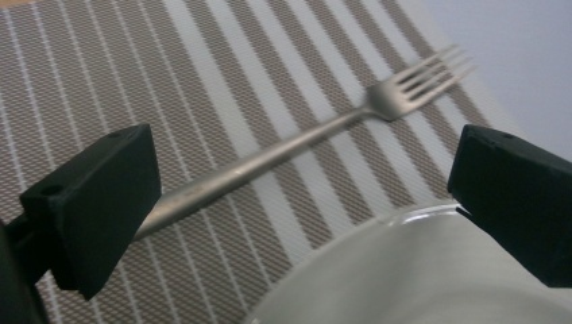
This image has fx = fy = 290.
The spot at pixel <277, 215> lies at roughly 13.4 cm from the camera.
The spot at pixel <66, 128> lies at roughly 13.4 cm from the camera.
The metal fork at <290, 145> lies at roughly 14.6 cm from the camera.
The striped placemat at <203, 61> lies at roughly 15.6 cm from the camera.
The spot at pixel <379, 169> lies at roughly 14.8 cm from the camera.
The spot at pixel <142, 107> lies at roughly 14.3 cm from the camera.
